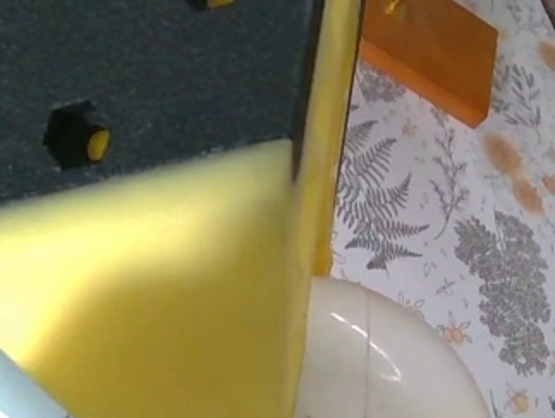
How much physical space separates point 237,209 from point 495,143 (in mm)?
545

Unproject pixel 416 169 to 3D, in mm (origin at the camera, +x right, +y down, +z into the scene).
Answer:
(104, -29, 502)

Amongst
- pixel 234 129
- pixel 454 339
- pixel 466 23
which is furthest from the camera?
pixel 466 23

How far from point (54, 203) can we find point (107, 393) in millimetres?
21

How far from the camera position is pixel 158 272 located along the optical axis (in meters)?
0.057

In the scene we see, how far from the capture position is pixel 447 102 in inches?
21.41

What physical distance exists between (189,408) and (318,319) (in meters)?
0.020

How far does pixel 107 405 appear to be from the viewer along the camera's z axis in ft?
0.219

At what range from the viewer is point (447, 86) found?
0.542m

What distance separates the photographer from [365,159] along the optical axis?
48.3cm

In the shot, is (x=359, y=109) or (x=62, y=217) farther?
(x=359, y=109)

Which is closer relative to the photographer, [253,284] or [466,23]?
[253,284]

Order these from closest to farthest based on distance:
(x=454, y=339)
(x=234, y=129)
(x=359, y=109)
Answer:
1. (x=234, y=129)
2. (x=454, y=339)
3. (x=359, y=109)

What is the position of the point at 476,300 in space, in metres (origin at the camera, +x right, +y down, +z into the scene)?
(0.139, 0.064, 0.463)

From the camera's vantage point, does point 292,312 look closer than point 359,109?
Yes

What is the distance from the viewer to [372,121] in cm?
50.6

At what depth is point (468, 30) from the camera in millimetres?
594

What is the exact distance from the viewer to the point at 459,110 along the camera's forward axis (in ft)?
1.794

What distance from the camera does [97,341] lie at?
6.2 cm

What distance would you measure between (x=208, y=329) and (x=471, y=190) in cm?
48.5

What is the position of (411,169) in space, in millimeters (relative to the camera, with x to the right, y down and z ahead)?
(100, -29, 500)

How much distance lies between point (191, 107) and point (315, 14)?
0.49 inches
